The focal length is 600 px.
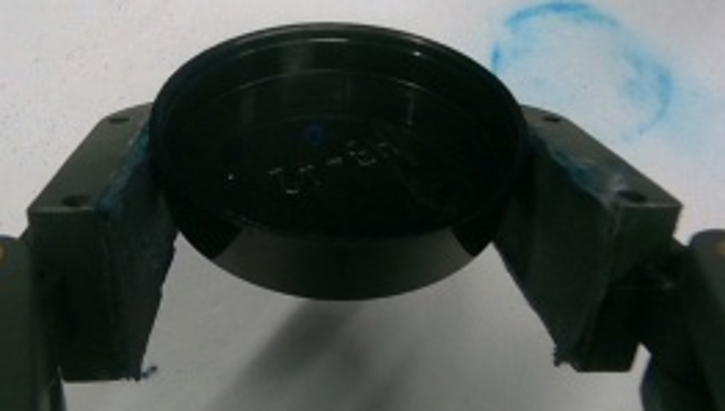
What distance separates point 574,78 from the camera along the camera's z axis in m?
0.17

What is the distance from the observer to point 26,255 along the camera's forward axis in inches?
2.51

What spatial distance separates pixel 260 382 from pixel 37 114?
0.320 ft

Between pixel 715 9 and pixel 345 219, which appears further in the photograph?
pixel 715 9

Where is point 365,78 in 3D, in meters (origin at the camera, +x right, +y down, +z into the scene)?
(0.000, -0.021, 0.099)

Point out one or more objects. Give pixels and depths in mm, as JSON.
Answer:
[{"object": "black lid", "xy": [340, 155], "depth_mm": 96}]

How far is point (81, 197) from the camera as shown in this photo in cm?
6.6

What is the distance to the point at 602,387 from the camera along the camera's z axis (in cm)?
12.8

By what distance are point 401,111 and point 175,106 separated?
0.04 m

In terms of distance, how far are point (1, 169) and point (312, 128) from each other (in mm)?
100

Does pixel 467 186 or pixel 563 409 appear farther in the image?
pixel 563 409

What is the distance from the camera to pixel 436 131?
0.318 ft

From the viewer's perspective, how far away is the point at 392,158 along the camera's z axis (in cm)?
9.6

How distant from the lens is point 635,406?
12.7 cm

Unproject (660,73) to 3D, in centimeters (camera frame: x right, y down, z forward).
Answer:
(7.8, -3.5, 16.6)

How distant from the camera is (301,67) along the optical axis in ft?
0.32

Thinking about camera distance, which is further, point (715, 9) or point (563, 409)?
point (715, 9)

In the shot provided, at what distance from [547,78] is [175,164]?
4.60 inches
